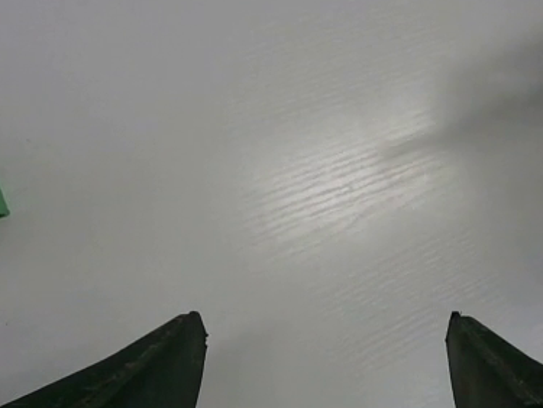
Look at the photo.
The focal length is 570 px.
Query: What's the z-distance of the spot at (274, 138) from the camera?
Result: approximately 0.323 m
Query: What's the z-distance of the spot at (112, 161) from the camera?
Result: approximately 0.311 m
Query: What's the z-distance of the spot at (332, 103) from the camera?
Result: approximately 0.329 m
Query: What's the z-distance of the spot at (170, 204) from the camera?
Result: approximately 0.313 m
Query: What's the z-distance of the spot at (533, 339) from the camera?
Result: approximately 0.330 m
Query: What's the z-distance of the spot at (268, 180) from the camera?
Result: approximately 0.320 m
